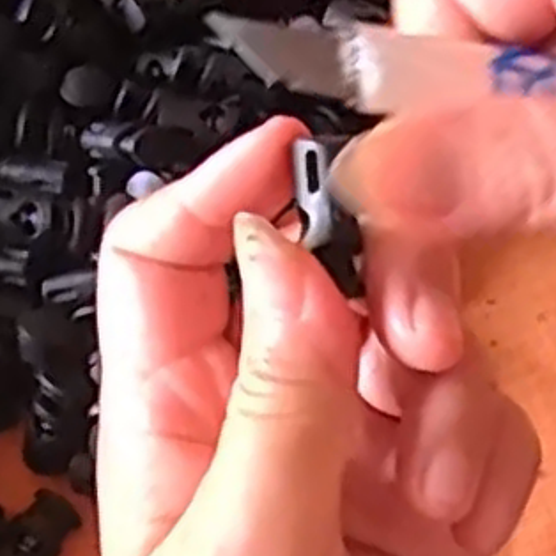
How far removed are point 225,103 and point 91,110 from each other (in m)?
0.035

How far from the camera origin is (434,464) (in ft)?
0.577

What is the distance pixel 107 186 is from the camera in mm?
279

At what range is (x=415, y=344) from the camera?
172mm

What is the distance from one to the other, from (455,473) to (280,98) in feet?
0.440

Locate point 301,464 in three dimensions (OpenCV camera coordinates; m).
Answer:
(0.004, 0.029, 0.170)

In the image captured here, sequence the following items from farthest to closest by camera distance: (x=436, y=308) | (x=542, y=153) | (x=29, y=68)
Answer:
(x=29, y=68) > (x=436, y=308) > (x=542, y=153)

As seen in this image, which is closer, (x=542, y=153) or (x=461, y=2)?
(x=542, y=153)

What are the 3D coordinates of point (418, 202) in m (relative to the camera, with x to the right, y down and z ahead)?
(0.020, -0.011, 0.158)

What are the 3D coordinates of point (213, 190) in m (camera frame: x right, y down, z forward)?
(-0.011, -0.015, 0.190)

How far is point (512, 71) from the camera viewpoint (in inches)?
7.28

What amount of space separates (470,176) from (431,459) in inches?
1.86

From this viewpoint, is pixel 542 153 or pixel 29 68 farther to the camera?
pixel 29 68

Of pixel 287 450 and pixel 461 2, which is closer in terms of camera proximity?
pixel 287 450

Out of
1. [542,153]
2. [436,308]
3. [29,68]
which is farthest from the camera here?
[29,68]

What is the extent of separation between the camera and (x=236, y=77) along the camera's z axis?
285 mm

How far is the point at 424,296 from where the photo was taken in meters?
0.175

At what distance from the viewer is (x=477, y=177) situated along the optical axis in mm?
157

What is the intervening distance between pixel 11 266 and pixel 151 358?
8.9cm

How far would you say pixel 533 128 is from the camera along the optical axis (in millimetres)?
155

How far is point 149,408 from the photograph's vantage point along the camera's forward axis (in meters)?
0.190

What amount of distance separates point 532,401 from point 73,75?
0.472 ft

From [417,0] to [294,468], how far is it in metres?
0.086
